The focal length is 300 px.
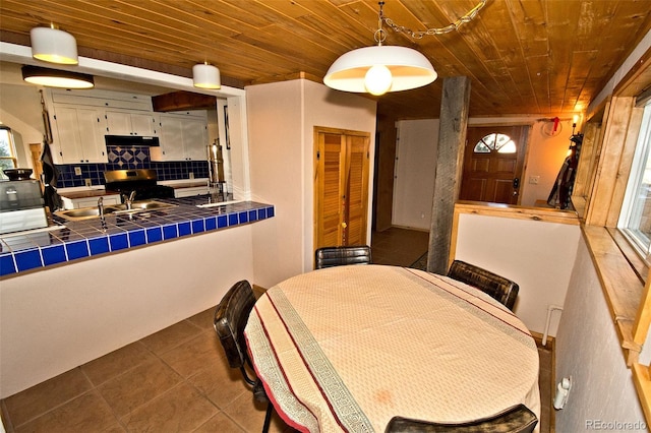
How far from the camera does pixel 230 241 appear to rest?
3064mm

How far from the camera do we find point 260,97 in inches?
115

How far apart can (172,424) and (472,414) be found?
5.42ft

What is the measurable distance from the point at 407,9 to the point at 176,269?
2542mm

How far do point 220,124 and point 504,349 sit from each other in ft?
11.0

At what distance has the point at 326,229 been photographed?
314cm

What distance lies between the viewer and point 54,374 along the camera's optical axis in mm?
2053

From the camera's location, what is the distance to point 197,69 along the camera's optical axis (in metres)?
2.17

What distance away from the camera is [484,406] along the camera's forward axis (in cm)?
95

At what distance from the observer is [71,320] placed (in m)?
2.08

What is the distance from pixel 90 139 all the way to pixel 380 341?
16.3 feet

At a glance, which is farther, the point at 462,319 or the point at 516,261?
the point at 516,261

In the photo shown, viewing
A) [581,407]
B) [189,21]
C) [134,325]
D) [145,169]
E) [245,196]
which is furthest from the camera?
[145,169]

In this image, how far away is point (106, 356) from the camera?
227 cm

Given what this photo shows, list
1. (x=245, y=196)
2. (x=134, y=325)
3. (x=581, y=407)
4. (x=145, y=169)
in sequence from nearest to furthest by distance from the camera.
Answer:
1. (x=581, y=407)
2. (x=134, y=325)
3. (x=245, y=196)
4. (x=145, y=169)

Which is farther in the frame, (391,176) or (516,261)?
(391,176)

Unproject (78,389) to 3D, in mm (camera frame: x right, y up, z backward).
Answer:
(-1600, -1125, -1949)

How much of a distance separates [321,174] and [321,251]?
0.96 m

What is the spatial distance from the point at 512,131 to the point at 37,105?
6963 millimetres

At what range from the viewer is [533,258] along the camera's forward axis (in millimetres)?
2451

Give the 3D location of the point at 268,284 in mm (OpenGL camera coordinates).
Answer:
(-619, -729, -3238)

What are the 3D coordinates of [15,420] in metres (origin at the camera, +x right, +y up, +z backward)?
(-1.78, -1.17, -1.73)

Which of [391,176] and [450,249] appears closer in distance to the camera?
[450,249]
